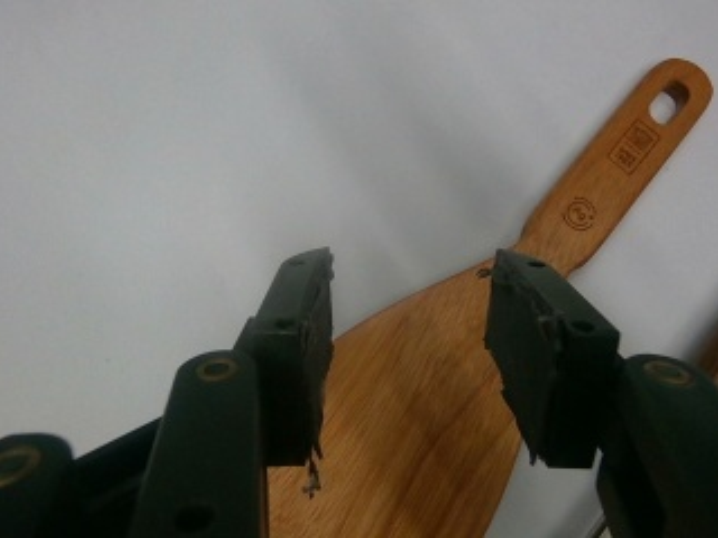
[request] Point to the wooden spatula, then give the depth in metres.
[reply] (x=449, y=393), 0.15 m
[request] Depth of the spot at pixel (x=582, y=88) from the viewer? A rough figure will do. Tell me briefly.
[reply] The camera sees the spot at pixel (x=582, y=88) at a depth of 0.18 m.
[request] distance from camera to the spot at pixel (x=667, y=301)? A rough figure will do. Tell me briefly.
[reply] The spot at pixel (x=667, y=301) sits 0.17 m from the camera.
